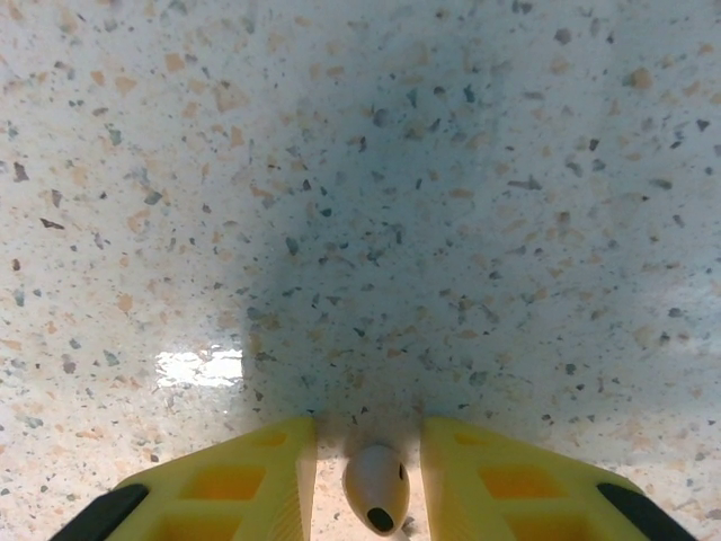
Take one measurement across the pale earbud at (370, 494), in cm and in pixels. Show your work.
Actual span ~ 1.2 cm
Endpoints: (350, 505), (406, 477)
Span in the image = sqrt((406 - 350)**2 + (505 - 477)**2) = 63 px
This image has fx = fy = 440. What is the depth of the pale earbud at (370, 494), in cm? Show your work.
Depth = focal length * actual span / span in the image = 440 * 1.2 / 63 = 8.4 cm
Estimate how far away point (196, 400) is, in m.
0.093
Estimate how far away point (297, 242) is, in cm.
8.0
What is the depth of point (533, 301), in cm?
8.1
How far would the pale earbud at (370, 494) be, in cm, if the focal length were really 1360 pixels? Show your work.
Depth = focal length * actual span / span in the image = 1360 * 1.2 / 63 = 25.9 cm
